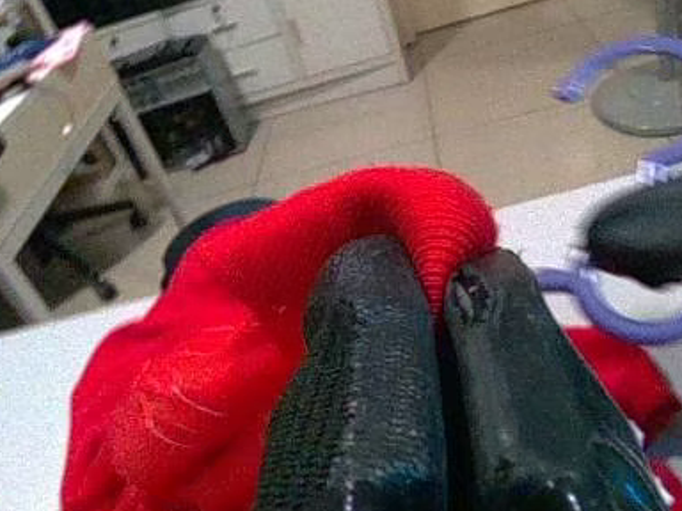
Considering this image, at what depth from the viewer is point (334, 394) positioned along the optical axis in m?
0.063

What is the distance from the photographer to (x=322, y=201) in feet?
0.339

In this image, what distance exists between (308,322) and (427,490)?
2.5 cm

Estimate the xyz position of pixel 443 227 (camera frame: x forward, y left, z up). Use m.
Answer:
(0.083, -0.012, 0.003)

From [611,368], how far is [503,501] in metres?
0.305

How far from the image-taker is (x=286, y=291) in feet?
0.372

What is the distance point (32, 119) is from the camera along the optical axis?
3.545ft

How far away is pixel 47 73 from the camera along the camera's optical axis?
3.755 feet

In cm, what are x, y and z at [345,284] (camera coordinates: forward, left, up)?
(7.6, -0.1, -0.3)

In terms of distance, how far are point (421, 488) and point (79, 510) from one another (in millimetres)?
339

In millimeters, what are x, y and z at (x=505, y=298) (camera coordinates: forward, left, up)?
(73, -17, -4)

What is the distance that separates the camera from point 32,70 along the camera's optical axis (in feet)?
3.844

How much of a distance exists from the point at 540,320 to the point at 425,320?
1.2 cm

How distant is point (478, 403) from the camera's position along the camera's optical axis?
0.210 feet

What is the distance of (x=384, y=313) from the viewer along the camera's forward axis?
0.071 m

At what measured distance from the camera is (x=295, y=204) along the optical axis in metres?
0.109

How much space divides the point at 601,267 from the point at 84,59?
1.228 metres
